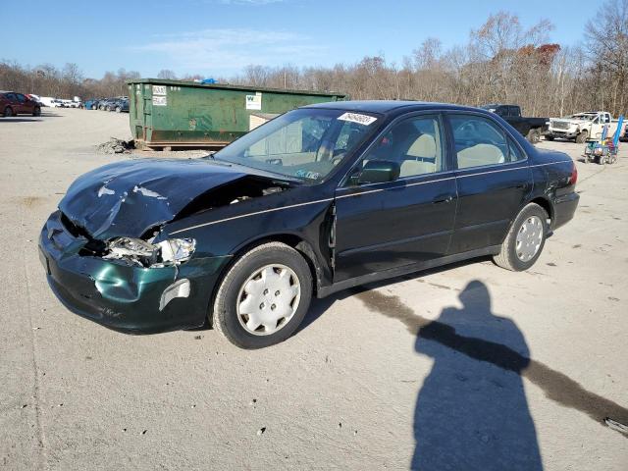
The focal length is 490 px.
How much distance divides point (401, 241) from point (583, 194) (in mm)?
8047

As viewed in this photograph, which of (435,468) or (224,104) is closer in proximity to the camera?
(435,468)

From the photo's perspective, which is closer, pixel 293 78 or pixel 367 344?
pixel 367 344

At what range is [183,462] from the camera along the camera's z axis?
2289 millimetres

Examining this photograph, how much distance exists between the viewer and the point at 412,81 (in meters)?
49.6

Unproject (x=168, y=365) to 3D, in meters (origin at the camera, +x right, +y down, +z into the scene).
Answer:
(-0.93, 0.83, 3.11)

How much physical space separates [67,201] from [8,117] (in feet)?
113

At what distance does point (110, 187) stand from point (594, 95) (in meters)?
44.1

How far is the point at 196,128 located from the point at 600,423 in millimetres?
13363

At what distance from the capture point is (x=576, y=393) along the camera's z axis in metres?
3.02

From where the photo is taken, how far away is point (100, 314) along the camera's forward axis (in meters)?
2.95

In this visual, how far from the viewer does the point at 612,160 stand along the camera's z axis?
1595 centimetres

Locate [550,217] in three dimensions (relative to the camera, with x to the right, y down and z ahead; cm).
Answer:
(261, -20, 539)

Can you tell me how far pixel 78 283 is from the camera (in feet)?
9.80

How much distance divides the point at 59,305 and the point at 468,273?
3.82 m

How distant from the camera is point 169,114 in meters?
13.8

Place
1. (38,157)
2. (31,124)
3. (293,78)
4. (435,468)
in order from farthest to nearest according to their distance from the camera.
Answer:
(293,78) → (31,124) → (38,157) → (435,468)

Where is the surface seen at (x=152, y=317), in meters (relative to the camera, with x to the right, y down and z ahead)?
(-0.96, 0.49, 2.91)

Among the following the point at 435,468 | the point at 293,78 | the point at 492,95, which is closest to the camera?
the point at 435,468

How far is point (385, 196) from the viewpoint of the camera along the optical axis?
3.77 m

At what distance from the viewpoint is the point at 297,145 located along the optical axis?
4.33 meters

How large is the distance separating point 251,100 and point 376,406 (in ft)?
44.8

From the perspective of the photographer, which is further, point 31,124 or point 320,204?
point 31,124
